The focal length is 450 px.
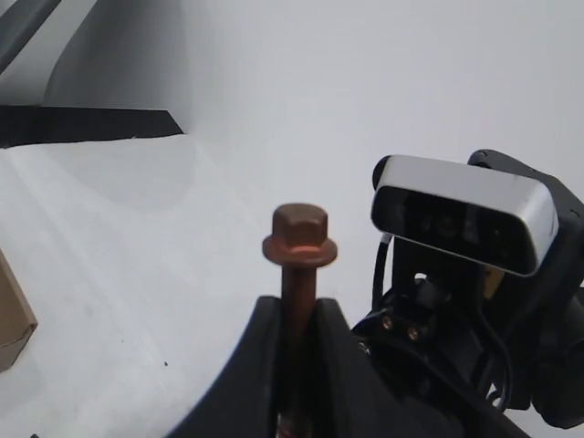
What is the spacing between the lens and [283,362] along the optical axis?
0.345 ft

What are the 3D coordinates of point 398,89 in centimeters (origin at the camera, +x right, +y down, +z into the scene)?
(11.3, -11.7, 48.3)

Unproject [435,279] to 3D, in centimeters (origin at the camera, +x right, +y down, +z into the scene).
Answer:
(6.4, 3.6, 20.1)

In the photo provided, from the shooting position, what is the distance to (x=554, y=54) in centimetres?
41.8

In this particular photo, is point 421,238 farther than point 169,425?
No

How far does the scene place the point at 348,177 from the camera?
1.714 ft

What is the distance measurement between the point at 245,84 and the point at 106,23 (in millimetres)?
244

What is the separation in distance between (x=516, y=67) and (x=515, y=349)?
312 millimetres

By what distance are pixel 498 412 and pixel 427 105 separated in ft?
1.170

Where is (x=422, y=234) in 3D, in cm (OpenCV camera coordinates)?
(5.4, 1.4, 18.6)

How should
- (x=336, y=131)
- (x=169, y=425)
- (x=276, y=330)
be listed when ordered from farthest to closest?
(x=336, y=131)
(x=169, y=425)
(x=276, y=330)

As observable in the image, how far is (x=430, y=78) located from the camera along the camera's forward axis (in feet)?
1.531

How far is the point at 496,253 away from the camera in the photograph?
0.556 ft

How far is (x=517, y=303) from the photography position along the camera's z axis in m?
0.204

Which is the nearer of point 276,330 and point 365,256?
point 276,330

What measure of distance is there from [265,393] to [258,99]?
0.508 m

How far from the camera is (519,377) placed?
0.702 ft

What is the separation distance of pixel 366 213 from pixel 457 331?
32.7cm

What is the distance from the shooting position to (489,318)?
207 millimetres

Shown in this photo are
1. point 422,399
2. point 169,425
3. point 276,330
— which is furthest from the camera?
point 169,425

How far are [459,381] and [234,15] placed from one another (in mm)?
504

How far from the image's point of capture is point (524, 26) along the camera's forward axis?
42.3 centimetres

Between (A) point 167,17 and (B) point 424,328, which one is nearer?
(B) point 424,328
